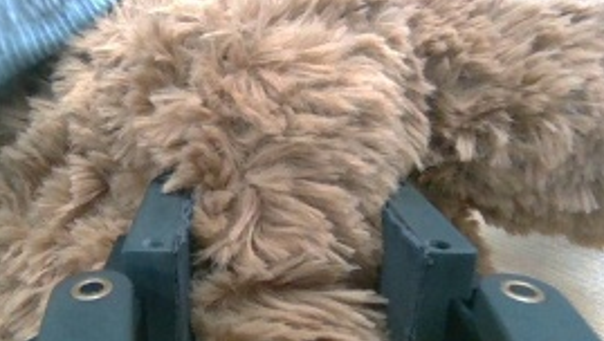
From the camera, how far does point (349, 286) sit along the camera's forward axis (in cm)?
8.1

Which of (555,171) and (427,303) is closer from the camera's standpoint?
(427,303)

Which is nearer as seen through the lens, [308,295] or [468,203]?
[308,295]

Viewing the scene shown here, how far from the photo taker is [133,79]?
8.6cm

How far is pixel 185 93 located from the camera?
0.083 meters

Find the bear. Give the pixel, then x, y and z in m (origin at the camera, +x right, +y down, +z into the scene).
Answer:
[288,115], at (-0.002, -0.009, 0.080)

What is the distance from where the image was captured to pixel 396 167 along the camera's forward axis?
0.277ft

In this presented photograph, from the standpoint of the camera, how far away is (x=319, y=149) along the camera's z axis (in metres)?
0.080

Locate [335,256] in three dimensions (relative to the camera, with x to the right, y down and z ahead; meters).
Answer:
(0.005, 0.014, 0.078)

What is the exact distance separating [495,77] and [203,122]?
0.170ft

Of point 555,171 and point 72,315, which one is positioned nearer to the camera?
point 72,315

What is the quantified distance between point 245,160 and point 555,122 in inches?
2.11

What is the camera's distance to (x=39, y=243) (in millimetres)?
86

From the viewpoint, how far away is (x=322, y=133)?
8.0 centimetres

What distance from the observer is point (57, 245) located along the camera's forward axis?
3.36 inches

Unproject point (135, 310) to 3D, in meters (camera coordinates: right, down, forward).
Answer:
(-0.022, 0.019, 0.063)

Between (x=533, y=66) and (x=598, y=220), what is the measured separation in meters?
0.032
